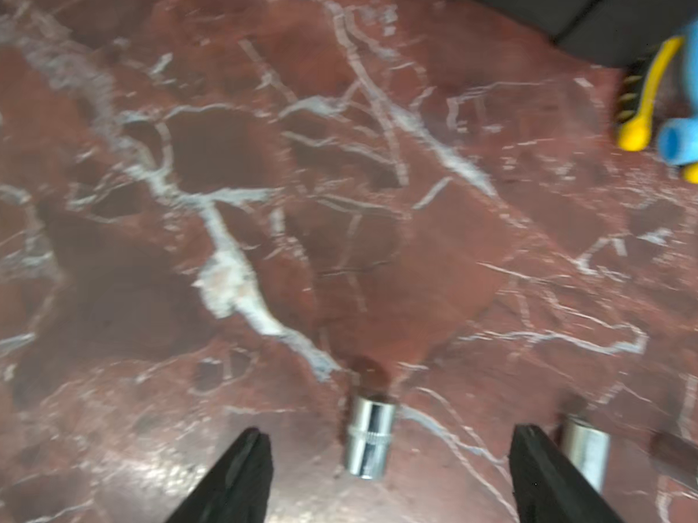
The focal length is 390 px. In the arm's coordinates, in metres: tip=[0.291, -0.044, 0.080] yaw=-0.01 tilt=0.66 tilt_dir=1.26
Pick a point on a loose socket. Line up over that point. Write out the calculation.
Loose socket: pixel (370, 441)
Going straight down, the gripper lands at: (353, 379)
Offset right in the picture ≈ 0.005 m
Offset up in the picture ≈ -0.020 m
Picture right, in the arm's axes = (cos(yaw), sin(yaw)) = (cos(-0.01), sin(-0.01)) = (1.000, -0.010)
Picture up, in the arm's axes = (-sin(yaw), cos(yaw)) = (0.010, 1.000)
Move = offset right × picture right + offset up × picture up = 0.005 × (1.000, -0.010) + (-0.020) × (0.010, 1.000) = (0.005, -0.020) m
Goal = tip + move = (0.291, -0.044) + (0.005, -0.020) = (0.296, -0.064) m
Length of the move = √(0.005² + (-0.020)²) = 0.021 m
Lined up before the move (within 0.02 m)? 0.021 ≥ 0.02, so no
